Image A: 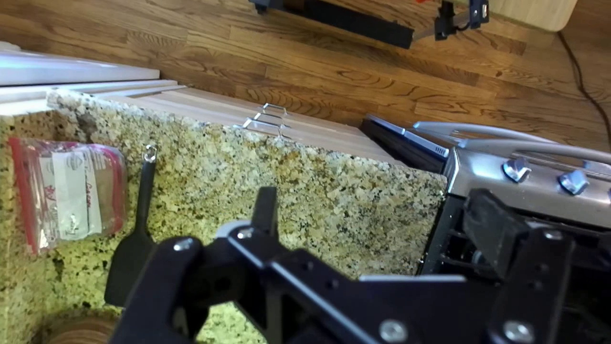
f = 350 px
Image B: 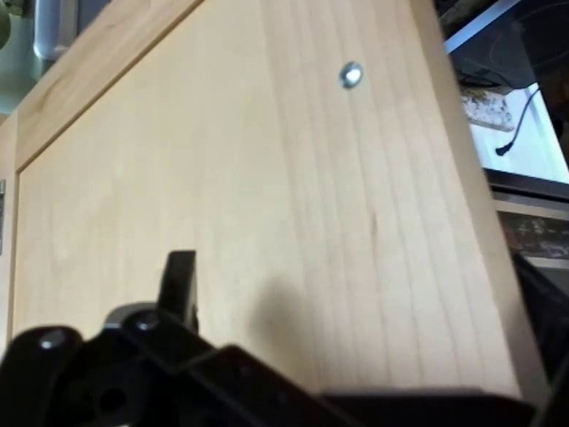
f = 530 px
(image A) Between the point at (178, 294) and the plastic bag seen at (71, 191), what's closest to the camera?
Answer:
point at (178, 294)
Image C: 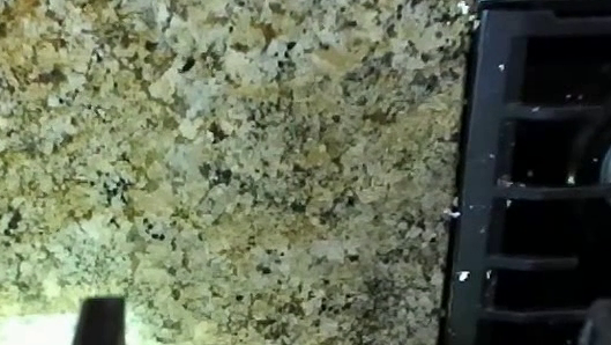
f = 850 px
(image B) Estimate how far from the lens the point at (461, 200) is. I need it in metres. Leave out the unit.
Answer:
0.140
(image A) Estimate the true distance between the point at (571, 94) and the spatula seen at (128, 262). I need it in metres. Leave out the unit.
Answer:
2.033
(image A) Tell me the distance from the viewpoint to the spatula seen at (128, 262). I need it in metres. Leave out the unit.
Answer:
0.724
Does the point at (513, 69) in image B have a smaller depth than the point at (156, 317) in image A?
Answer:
Nope.
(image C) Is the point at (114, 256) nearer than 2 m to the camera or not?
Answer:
Yep.
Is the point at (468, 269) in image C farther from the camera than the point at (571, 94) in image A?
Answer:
Nope.
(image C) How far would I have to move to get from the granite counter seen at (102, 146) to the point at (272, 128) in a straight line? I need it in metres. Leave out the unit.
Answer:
0.132
